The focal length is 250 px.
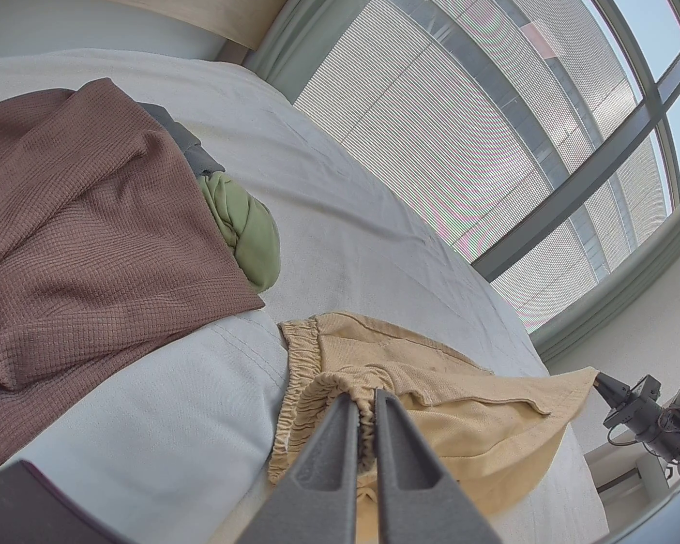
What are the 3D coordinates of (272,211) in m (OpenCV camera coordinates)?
(-0.091, -0.081, 0.325)

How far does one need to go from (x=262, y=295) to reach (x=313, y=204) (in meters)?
0.239

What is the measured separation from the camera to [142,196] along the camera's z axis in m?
0.144

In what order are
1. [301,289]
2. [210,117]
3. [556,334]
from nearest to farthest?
1. [301,289]
2. [210,117]
3. [556,334]

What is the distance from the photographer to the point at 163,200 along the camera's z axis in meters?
0.158

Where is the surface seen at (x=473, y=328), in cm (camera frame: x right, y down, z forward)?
(33.1, 14.5, 56.6)

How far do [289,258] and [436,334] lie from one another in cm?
28.5

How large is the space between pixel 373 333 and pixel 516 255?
130.5 cm

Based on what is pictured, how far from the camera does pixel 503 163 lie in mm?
1014

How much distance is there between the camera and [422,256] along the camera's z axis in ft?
2.165

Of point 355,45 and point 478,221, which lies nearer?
point 355,45

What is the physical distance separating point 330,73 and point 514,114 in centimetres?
86.6

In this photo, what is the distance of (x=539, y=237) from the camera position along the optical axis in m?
1.092

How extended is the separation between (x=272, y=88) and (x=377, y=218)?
69.8 centimetres

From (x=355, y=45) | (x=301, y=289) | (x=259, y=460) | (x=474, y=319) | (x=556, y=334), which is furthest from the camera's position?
(x=556, y=334)

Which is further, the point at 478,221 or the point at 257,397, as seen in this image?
the point at 478,221

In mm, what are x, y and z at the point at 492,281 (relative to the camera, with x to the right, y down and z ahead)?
(890, 63, 1309)

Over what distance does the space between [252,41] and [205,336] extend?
3.569 ft

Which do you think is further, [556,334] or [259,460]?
[556,334]

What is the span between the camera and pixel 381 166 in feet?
3.588

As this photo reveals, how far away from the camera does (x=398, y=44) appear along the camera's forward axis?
2.562ft

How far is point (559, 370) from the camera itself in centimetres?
142.7

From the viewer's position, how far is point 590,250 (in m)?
1.123
